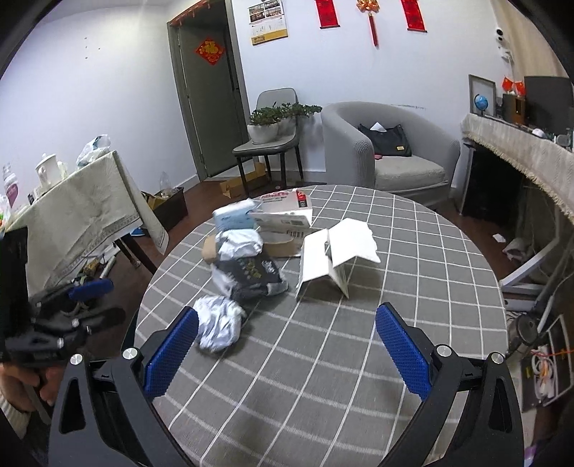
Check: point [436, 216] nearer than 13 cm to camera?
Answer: No
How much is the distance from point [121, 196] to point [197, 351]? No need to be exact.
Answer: 65 cm
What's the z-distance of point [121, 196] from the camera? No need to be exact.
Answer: 57 cm
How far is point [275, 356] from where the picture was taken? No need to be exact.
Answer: 18 cm
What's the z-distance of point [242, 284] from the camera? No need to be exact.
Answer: 20 cm
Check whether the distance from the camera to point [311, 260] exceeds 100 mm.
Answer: Yes
